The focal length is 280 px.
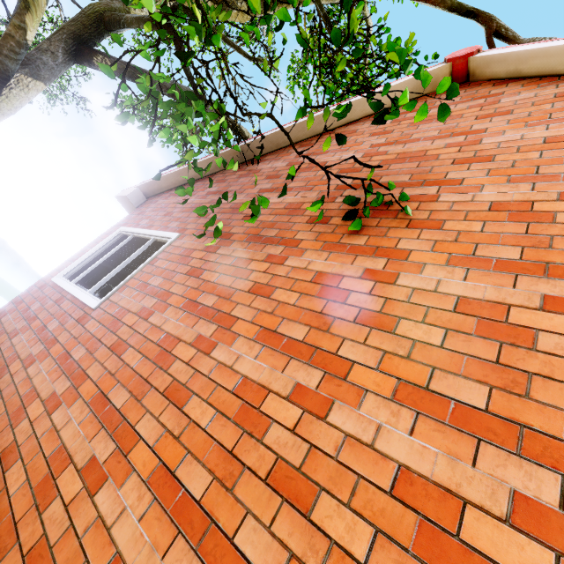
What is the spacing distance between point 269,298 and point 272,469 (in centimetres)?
120

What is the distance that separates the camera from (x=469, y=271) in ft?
5.82

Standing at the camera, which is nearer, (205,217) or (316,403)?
(316,403)

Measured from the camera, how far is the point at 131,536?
1.40 meters

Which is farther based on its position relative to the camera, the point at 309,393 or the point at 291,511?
the point at 309,393

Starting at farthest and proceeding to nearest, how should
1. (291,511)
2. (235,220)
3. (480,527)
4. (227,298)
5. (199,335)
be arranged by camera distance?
(235,220) > (227,298) > (199,335) > (291,511) > (480,527)

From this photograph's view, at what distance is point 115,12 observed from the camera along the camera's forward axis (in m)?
5.27

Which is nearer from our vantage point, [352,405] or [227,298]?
[352,405]

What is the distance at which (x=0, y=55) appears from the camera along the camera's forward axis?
4492 mm

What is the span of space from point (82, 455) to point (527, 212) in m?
3.41

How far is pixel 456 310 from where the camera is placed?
162cm

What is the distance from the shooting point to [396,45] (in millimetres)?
2016

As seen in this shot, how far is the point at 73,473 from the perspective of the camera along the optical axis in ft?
5.83

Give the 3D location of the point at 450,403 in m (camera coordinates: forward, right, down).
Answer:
(1.30, 0.78, 0.56)

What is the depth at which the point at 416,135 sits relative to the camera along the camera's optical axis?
3436mm

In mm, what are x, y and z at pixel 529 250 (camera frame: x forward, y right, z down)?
(1725, 1512, -191)

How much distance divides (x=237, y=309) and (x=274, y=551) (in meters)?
1.50

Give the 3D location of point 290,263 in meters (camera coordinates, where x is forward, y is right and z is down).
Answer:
(2.52, 0.07, -0.16)

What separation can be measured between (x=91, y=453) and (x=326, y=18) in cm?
849

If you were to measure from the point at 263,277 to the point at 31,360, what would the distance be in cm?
265

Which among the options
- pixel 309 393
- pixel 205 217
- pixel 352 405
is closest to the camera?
pixel 352 405

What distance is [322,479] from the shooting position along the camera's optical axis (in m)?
1.27

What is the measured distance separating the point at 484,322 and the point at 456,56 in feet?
14.3
